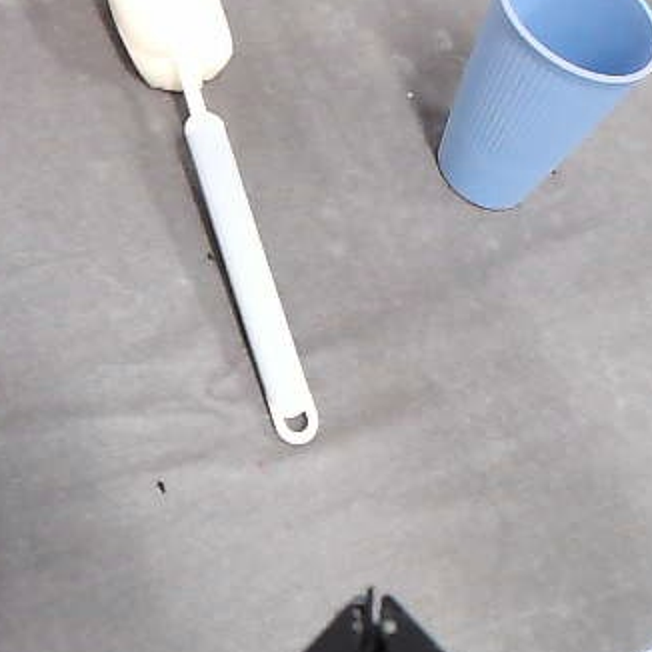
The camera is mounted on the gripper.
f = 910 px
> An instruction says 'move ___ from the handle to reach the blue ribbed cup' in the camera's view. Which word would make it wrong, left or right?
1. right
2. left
2
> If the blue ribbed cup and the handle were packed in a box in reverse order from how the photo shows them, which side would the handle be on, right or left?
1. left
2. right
2
